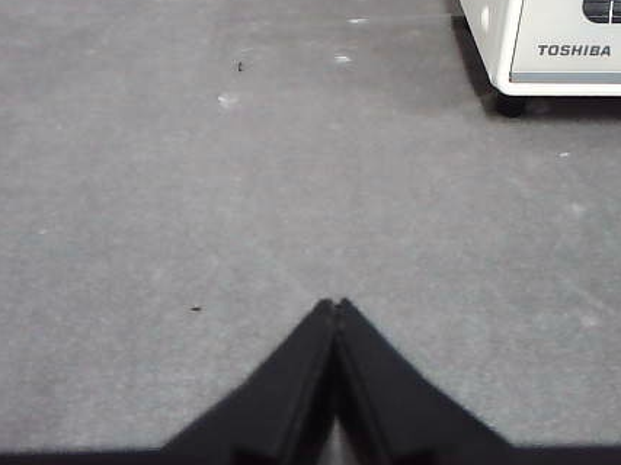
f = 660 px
**Question:** Find the distance between the point at (530, 394) and the camera. A rough figure will do.
**Answer:** 249 mm

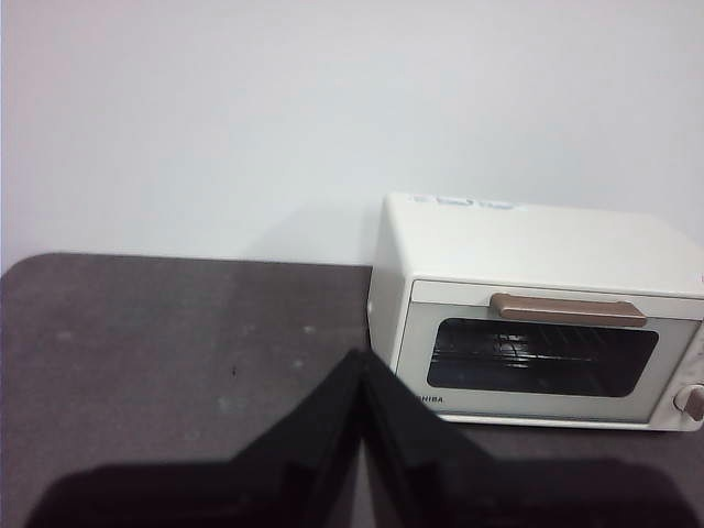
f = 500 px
**Question:** Find the distance between the point at (244, 438) and the camera. A rough figure will do.
**Answer:** 510 mm

